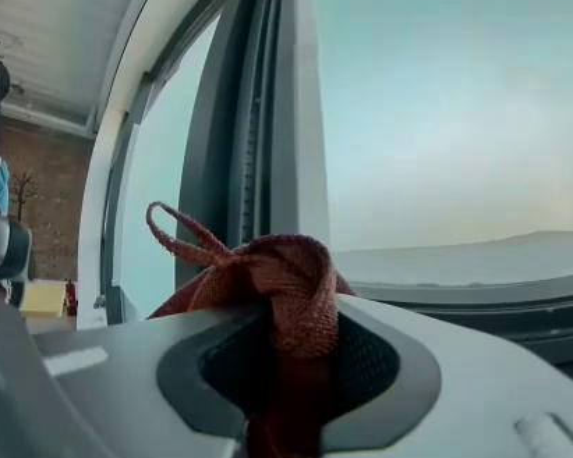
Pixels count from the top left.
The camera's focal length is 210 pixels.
How far off is the surface at (266, 277) from whoever took this picture? Roughly is fine. Say it as you would aloud. Answer: four inches
Range to the surface at (393, 284)? Roughly is fine. Say it as you would aloud. Answer: eight inches
please estimate depth for the surface at (483, 315)
Roughly is fine. Say it as you would aloud. Answer: four inches
am i right that the surface at (360, 112) is further from camera than the surface at (276, 247) Answer: yes
